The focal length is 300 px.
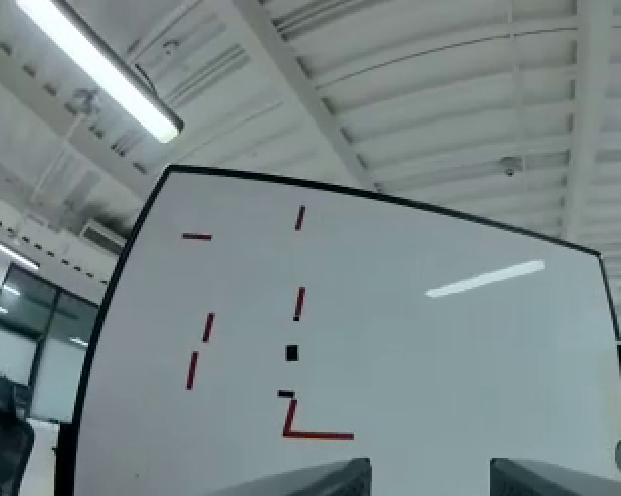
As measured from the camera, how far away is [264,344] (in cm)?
54.7

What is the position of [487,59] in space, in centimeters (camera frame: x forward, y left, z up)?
(138.8, -83.8, 108.6)

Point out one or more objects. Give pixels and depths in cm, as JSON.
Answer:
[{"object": "whiteboard", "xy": [374, 390], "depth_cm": 48.7}]

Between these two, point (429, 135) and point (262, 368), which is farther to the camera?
point (429, 135)

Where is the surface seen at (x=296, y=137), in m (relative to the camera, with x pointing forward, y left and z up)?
(2.213, 0.121, 0.763)

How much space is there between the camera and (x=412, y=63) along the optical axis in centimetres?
155.9

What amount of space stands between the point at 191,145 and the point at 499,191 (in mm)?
2397

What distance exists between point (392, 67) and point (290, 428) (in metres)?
1.81

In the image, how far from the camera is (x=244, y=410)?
48.7cm

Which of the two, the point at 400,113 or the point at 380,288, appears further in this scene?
the point at 400,113

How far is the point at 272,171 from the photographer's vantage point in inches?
100.60

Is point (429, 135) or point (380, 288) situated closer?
point (380, 288)

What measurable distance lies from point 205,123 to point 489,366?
7.724 feet

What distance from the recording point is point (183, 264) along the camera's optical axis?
25.36 inches

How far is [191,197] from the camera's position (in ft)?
2.41

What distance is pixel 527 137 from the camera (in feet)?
5.45

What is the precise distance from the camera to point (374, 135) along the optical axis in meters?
2.06

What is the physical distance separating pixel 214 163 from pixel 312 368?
7.823ft
